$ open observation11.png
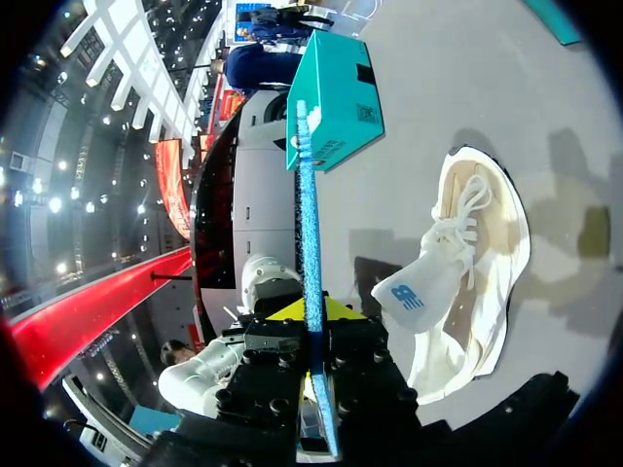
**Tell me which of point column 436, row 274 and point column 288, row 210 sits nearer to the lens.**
point column 436, row 274

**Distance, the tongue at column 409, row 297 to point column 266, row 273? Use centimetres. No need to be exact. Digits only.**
19

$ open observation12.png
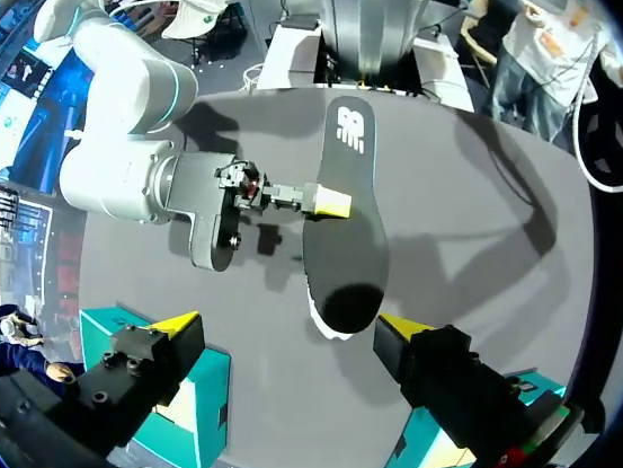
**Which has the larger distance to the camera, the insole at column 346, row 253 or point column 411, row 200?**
point column 411, row 200

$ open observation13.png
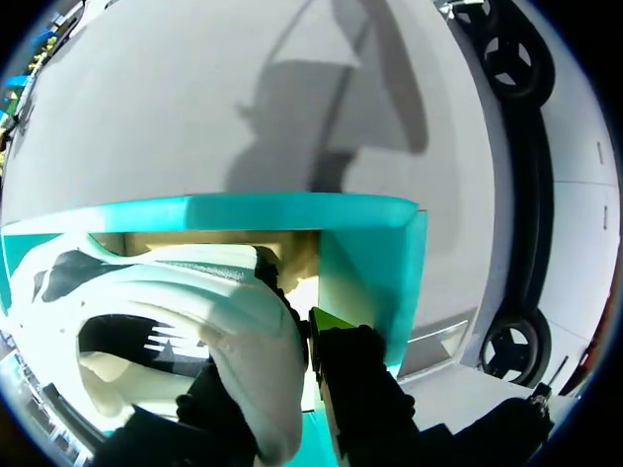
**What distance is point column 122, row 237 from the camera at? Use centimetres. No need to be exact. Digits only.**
16

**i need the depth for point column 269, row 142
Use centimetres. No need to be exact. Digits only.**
18

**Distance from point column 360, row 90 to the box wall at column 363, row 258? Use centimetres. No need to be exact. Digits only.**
19

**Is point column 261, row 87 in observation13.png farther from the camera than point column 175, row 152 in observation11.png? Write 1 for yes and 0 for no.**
0

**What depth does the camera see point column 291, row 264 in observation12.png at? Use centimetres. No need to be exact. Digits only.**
44

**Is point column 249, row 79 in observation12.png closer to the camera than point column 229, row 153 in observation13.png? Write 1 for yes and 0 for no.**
0

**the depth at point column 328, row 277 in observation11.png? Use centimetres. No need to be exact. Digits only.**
74

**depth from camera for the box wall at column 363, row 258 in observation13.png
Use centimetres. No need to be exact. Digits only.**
9

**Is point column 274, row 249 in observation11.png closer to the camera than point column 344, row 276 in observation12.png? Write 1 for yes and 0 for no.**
0

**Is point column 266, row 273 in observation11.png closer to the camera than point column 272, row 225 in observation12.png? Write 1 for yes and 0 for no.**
1

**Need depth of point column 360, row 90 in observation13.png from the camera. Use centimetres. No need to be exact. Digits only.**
18

